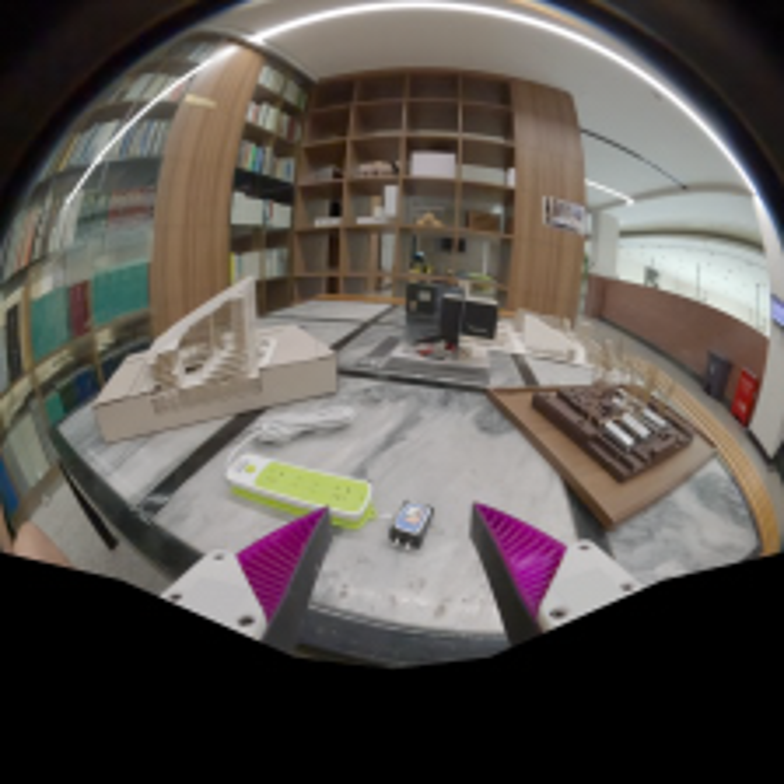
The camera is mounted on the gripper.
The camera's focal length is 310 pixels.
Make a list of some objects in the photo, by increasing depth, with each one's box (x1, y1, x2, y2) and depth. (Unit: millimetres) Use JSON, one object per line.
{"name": "brown wooden board", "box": [486, 388, 714, 528], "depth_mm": 349}
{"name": "green white power strip", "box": [228, 455, 374, 528], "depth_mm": 356}
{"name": "dark brown architectural model", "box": [532, 385, 693, 483], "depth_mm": 462}
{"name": "white coiled cable", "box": [224, 406, 357, 466], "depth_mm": 477}
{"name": "white architectural model", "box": [94, 280, 336, 441], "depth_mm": 519}
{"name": "black box", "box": [441, 294, 497, 343], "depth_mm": 792}
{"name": "white box", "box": [410, 150, 455, 178], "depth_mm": 2391}
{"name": "white box", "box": [462, 164, 508, 186], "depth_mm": 4608}

